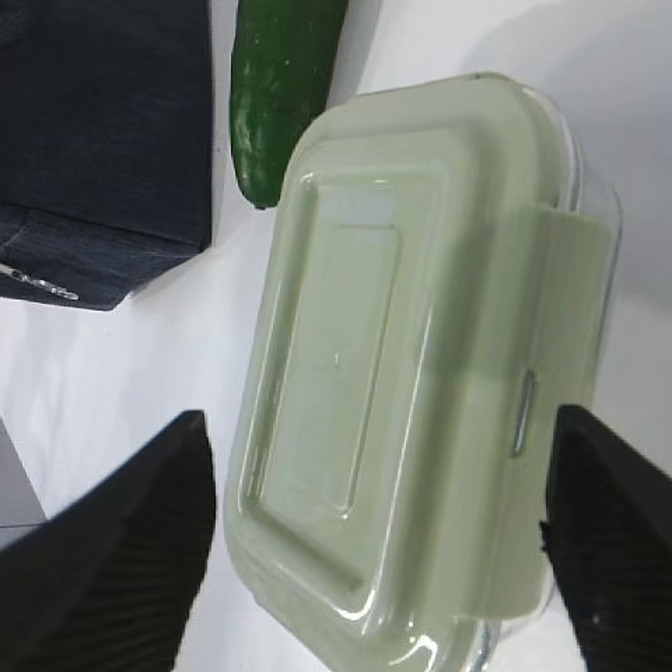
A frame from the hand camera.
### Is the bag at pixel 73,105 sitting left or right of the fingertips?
left

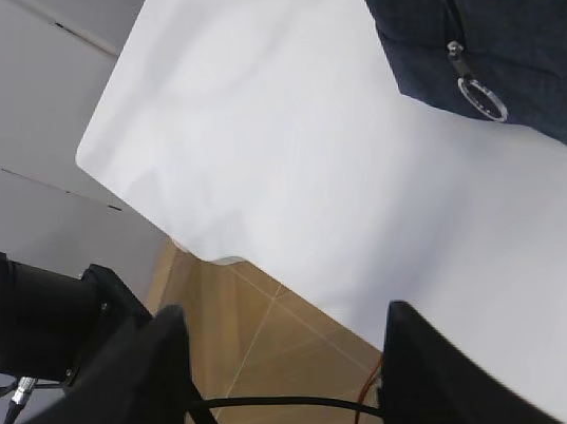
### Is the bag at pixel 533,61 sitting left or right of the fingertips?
right

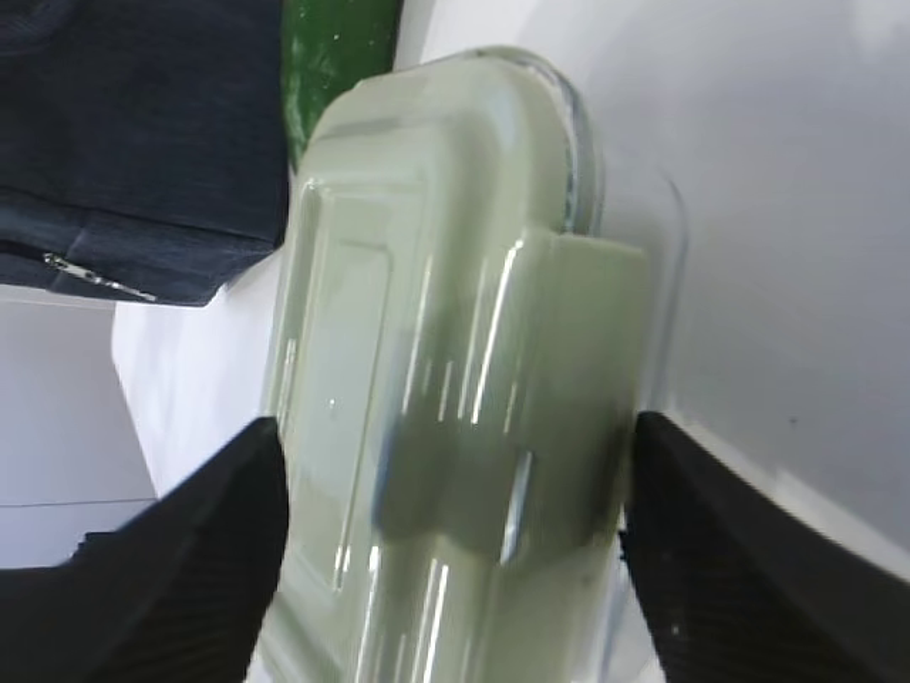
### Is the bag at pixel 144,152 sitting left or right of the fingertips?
left

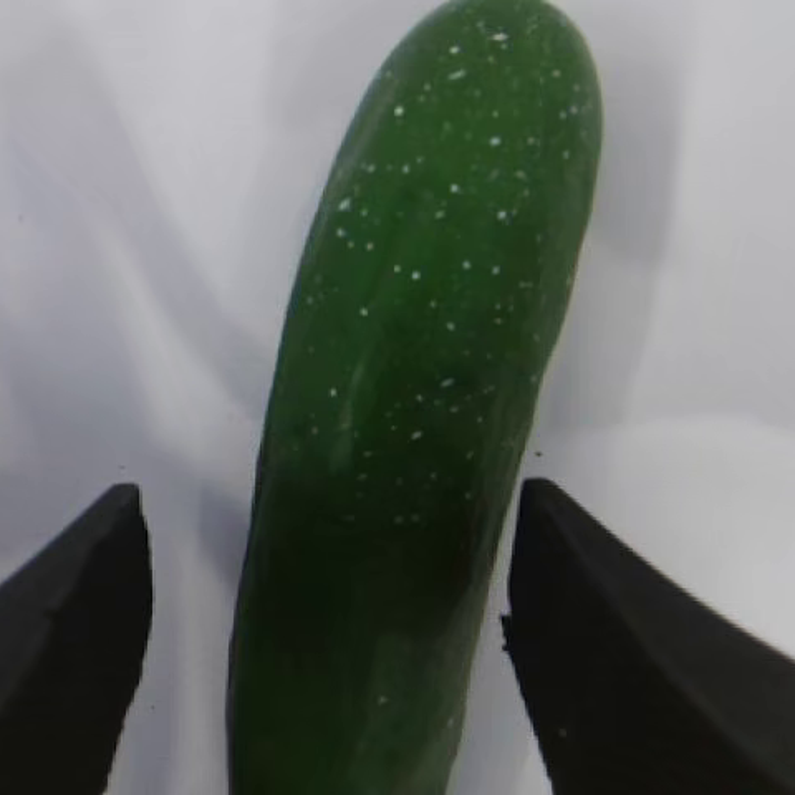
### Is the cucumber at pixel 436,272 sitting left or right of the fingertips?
right

